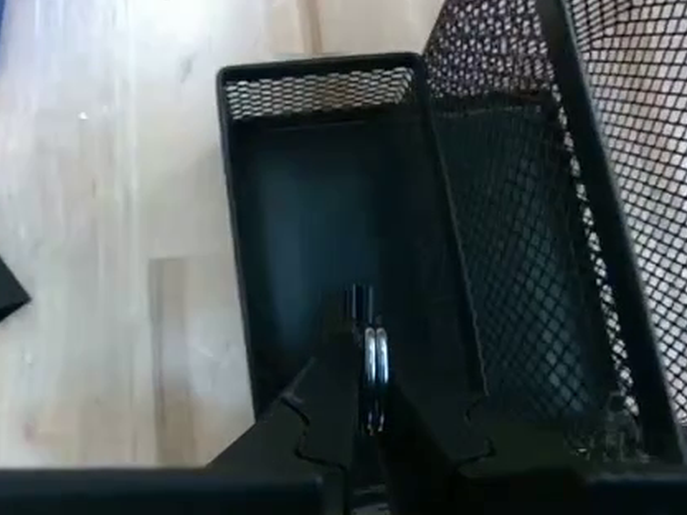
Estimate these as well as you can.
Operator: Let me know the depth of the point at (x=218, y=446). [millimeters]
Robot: 153 millimeters
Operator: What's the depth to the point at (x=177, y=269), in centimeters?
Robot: 16 centimeters
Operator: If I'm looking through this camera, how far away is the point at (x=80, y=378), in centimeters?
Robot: 15 centimeters
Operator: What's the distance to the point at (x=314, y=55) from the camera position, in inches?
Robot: 7 inches
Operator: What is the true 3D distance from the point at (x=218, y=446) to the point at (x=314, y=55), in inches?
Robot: 5 inches
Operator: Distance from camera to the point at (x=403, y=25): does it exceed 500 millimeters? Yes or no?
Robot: no
